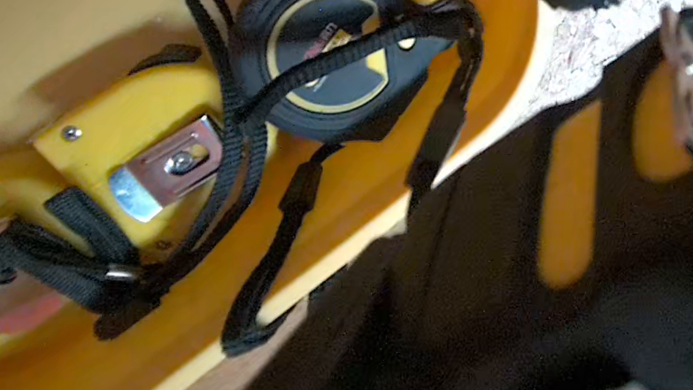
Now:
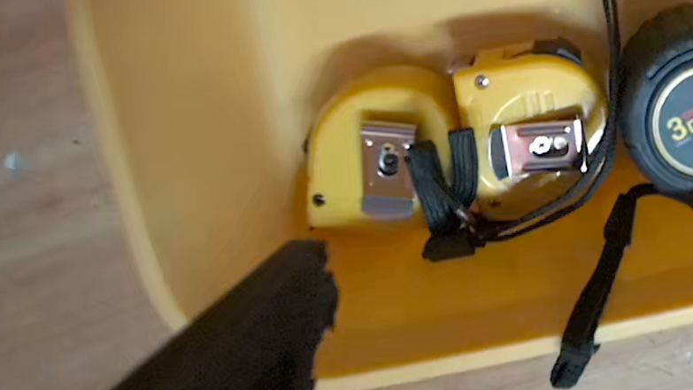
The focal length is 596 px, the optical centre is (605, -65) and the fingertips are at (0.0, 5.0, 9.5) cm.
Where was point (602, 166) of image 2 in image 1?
[259, 148]
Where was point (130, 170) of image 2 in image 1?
out of view
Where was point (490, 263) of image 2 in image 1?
[176, 302]
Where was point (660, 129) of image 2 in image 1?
[289, 84]
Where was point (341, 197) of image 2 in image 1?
out of view
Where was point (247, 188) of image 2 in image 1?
out of view
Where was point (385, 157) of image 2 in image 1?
out of view
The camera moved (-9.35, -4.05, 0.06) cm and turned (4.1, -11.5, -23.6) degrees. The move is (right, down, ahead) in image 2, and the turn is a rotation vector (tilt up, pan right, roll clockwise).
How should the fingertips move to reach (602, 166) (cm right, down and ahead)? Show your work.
Same point in image 1: (259, 148)
Lens distortion: small
Without the rotation = (259, 148) rotated by (-4.1, 11.5, 23.6) degrees = (339, 50)
Parallax in x = 339 - 602 = -263 px
Pixels from centre = 339 - 605 = -266 px
Depth = (focal length × move right - pixels from centre × move ahead) / parallax = (596 × (-9.35) - (-266) × 0.06) / (-263) = (-5572.6 - (-15.96)) / (-263) = -5556.64 / (-263) = 21.1 cm
Right of the camera ≈ -0.1 cm
Down from the camera ≈ 7.6 cm
Offset = (right, down, depth) - fingertips = (-0.1, 7.6, 21.1) - (0.0, 5.0, 9.5) = (-0.1, 2.6, 11.6) cm
Is that point where the fingertips would close? no
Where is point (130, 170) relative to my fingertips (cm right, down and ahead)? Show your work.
Same point in image 1: out of view, so can't triangulate
Depth ≈ 16.8 cm
Right of the camera ≈ -13.5 cm
Down from the camera ≈ 6.2 cm
Offset = (right, down, depth) - fingertips = (-13.5, 6.2, 16.8) - (0.0, 5.0, 9.5) = (-13.5, 1.2, 7.3) cm
Is that point where the fingertips would close? no
